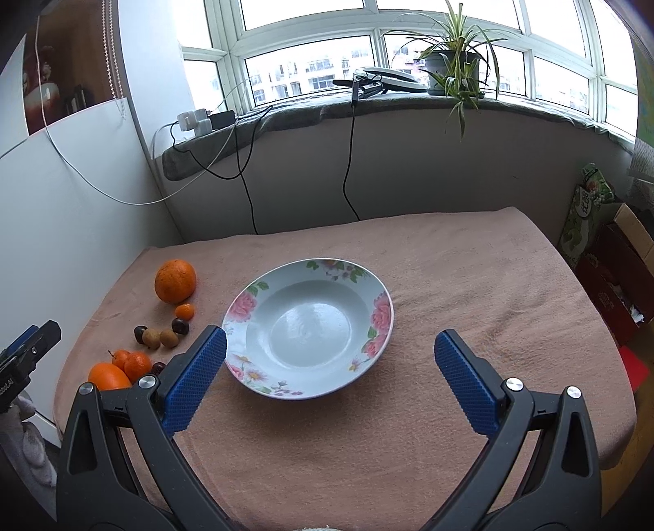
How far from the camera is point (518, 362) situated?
17.7 centimetres

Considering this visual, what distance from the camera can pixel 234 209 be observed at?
57.0 cm

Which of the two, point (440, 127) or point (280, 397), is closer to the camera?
point (280, 397)

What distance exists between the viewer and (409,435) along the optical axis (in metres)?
0.158

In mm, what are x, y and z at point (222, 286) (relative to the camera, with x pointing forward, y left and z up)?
(352, 159, -43)

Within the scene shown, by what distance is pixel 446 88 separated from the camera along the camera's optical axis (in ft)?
1.040

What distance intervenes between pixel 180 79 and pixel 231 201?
526mm

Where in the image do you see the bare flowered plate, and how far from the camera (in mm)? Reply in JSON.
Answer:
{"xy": [308, 327], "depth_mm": 267}

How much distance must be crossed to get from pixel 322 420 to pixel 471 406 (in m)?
0.156

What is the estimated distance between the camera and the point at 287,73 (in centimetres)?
101.4

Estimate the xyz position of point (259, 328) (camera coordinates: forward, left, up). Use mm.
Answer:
(267, 77, -79)

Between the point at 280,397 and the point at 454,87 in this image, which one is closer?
the point at 280,397

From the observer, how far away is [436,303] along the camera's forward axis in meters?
0.262

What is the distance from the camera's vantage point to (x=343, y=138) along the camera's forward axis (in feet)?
1.516

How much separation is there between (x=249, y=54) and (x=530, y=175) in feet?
4.224

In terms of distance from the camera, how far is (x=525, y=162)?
1.450 feet

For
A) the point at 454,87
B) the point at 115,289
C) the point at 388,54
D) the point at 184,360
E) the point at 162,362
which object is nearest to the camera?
the point at 184,360

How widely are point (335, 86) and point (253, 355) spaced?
4.161 ft
